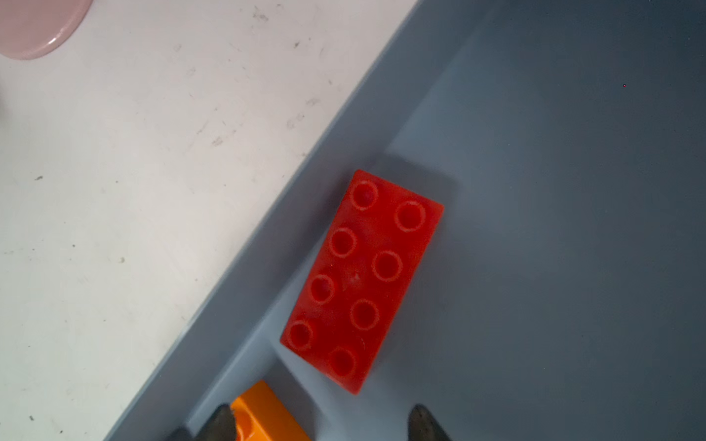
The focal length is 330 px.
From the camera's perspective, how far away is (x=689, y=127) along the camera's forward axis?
0.397ft

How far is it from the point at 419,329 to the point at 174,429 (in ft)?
0.35

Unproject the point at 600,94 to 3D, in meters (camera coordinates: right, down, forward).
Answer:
(0.083, -0.040, 0.125)

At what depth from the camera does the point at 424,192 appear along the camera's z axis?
0.430ft

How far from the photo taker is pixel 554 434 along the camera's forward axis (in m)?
0.12

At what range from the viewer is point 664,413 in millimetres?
114

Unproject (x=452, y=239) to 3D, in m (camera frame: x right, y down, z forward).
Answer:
(0.036, 0.007, 0.128)

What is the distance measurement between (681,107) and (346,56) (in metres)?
0.11

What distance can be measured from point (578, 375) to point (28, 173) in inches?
10.31

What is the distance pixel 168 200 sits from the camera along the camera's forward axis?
0.15 meters

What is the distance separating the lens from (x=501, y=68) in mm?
131

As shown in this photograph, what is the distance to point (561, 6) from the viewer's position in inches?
5.12

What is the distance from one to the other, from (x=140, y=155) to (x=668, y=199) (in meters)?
0.21

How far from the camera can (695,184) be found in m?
0.12

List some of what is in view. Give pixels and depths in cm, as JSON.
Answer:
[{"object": "red brick", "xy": [362, 279], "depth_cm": 11.2}]

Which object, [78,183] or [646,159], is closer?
[646,159]
